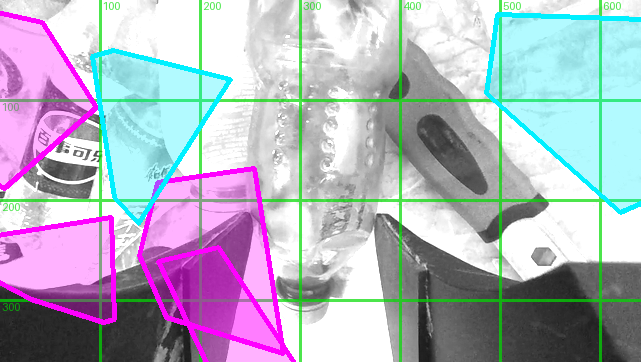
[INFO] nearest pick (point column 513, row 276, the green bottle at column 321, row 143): the green bottle at column 321, row 143
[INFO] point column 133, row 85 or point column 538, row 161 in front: point column 538, row 161
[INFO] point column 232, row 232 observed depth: 11.6cm
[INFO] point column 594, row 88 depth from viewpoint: 12.9cm
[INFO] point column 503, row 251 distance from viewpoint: 13.8cm
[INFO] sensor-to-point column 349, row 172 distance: 12.3cm
